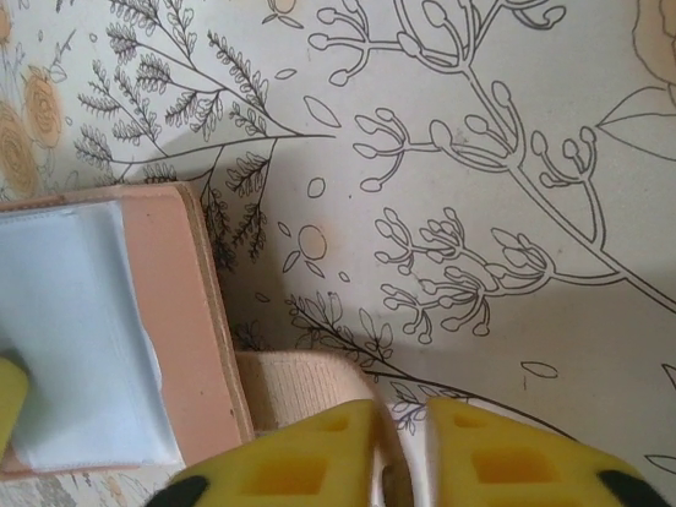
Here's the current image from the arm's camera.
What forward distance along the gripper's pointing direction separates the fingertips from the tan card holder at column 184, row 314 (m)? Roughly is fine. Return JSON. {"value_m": 0.03}
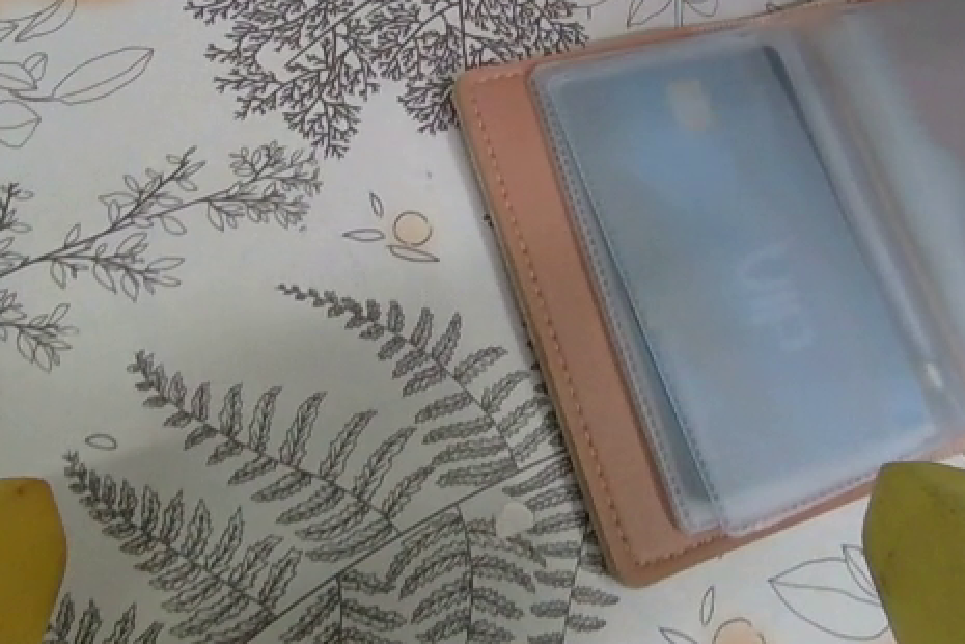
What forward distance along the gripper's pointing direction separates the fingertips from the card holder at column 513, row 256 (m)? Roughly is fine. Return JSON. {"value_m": 0.07}
